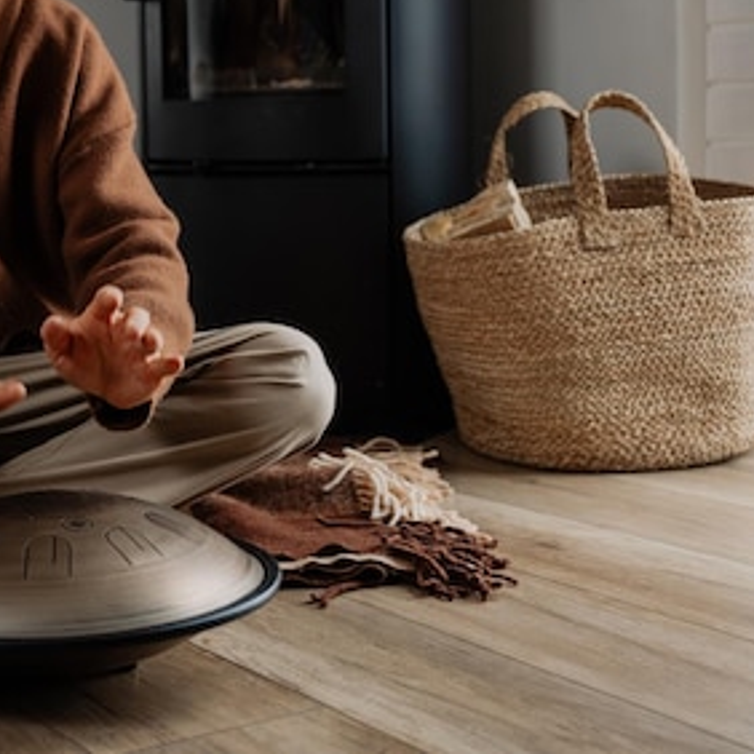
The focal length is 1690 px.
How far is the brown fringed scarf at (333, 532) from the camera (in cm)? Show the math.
Endpoints: (190, 508), (514, 581)
True span ~ 38.4 cm
Span in pixels = sqrt((514 - 190)**2 + (581 - 508)**2) = 332 px
Distance = focal length * true span / span in pixels = 1690 * 38.4 / 332 = 195.5 cm
